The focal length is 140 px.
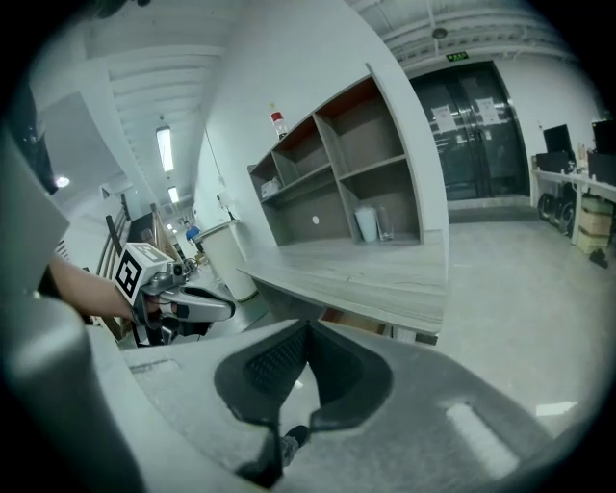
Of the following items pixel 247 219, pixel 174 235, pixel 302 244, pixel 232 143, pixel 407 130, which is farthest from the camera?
pixel 174 235

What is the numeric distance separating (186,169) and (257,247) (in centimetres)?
317.3

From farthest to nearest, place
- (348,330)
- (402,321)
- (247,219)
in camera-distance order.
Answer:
1. (247,219)
2. (402,321)
3. (348,330)

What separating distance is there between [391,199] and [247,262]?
0.886 meters

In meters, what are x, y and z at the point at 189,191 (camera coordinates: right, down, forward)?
(-3.621, -1.694, 3.437)

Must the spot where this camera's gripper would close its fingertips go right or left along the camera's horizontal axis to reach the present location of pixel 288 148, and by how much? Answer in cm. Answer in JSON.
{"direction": "left", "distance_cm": 11.2}

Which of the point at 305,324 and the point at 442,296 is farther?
the point at 442,296

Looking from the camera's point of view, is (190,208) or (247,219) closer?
(247,219)

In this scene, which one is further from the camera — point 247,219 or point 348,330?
point 247,219

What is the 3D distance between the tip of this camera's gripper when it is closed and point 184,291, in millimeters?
207

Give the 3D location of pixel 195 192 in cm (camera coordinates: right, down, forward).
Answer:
(-292.3, -142.3, 301.5)

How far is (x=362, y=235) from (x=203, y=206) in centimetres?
362.4

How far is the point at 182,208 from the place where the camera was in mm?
3595

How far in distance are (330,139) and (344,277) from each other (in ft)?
1.714

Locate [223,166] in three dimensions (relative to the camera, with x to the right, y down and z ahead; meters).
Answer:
(-0.988, -0.934, 1.388)

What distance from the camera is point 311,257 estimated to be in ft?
2.049

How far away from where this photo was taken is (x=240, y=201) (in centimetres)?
143.0

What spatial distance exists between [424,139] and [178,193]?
17.183ft

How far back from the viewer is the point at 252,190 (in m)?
1.163

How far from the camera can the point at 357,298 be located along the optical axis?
0.988 ft

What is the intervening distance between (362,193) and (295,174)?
1.272ft

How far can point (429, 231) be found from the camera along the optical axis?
45.2 cm

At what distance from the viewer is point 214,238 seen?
1151mm

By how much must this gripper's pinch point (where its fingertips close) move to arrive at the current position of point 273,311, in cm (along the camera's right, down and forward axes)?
(-24.8, 39.6, 84.8)

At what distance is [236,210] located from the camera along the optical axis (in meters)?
1.596

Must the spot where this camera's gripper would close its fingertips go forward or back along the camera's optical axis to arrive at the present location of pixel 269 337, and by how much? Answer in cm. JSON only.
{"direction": "back", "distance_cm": 3.1}

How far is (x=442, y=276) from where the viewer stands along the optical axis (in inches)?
9.80
